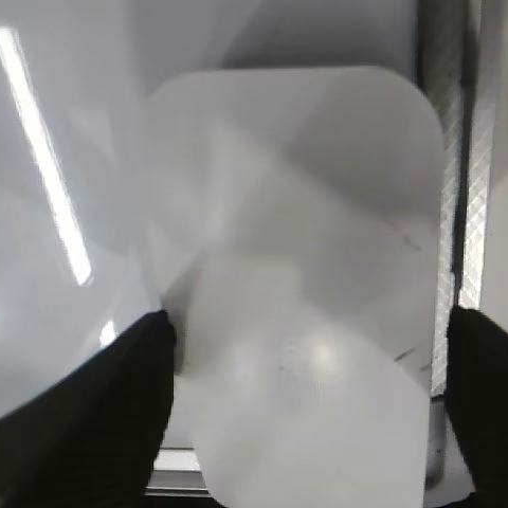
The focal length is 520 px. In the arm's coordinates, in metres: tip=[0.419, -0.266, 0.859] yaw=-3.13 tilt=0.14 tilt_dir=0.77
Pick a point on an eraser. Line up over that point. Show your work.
Eraser: at (297, 285)
Going straight down, the gripper lands at: (306, 343)
Gap right in the image ≈ -0.002 m
Gap up in the image ≈ 0.019 m
Image right, in the arm's axes = (cos(yaw), sin(yaw)) = (cos(-3.13), sin(-3.13)) = (-1.000, -0.012)
Image up, in the arm's axes = (-sin(yaw), cos(yaw)) = (0.012, -1.000)
Move = gap right × image right + gap up × image up = -0.002 × (-1.000, -0.012) + 0.019 × (0.012, -1.000) = (0.002, -0.019) m
Target = tip + move = (0.419, -0.266) + (0.002, -0.019) = (0.421, -0.285) m
Length of the move = √(0.002² + (-0.019)²) = 0.019 m
Lined up before moving (within 0.02 m)? 0.019 < 0.02, so yes
